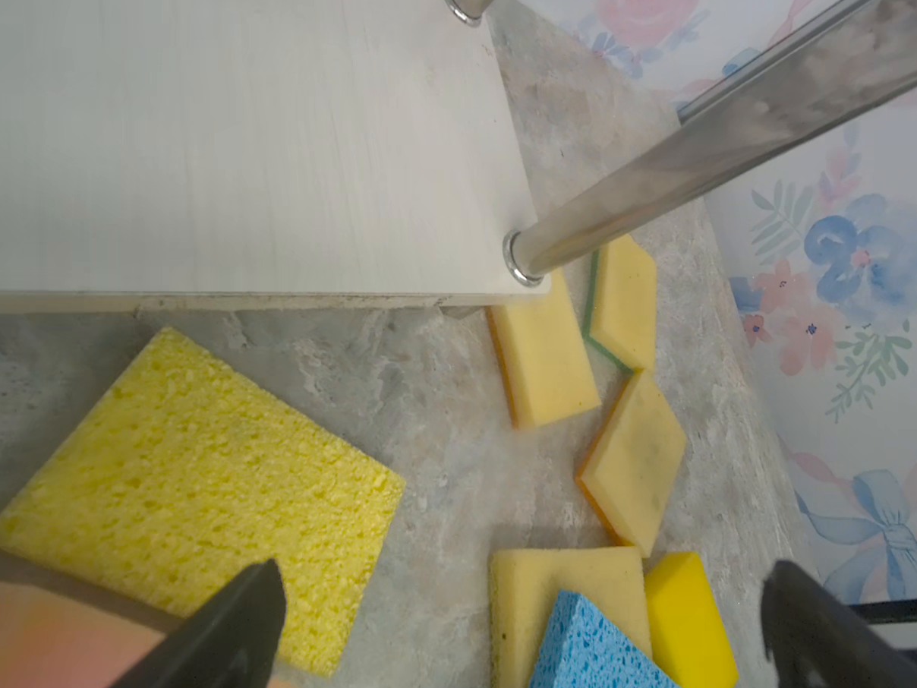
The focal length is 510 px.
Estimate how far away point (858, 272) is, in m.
0.635
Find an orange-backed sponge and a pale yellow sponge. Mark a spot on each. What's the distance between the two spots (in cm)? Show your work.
Orange-backed sponge: pixel (536, 327), depth ~ 33.7 cm
Pale yellow sponge: pixel (196, 479), depth ~ 18.7 cm
Offset across the image ~ 13.6 cm
Depth offset = 33.7 - 18.7 = 15.0 cm
Distance = sqrt(offset across the image**2 + depth offset**2) = sqrt(13.6**2 + 15.0**2) = 20.2 cm
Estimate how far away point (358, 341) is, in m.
0.268
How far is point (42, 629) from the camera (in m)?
0.116
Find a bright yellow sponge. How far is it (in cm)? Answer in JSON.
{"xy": [693, 656], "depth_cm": 33.4}
